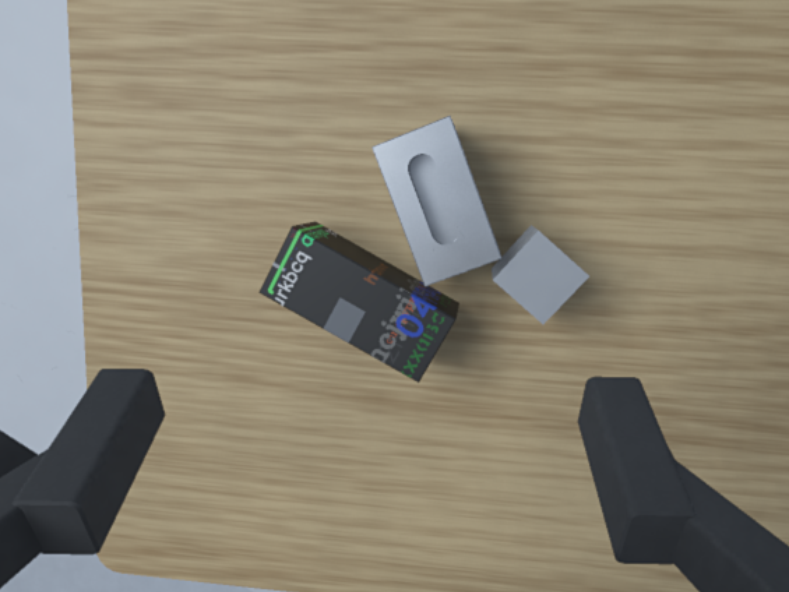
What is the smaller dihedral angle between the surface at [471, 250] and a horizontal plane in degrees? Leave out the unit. 0
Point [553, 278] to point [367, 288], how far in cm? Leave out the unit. 9
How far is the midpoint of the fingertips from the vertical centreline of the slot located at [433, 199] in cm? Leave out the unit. 4
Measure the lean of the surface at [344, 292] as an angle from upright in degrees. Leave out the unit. 90
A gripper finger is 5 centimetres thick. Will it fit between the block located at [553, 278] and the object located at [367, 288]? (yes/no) No
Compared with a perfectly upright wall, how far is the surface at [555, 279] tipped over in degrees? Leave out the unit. 90
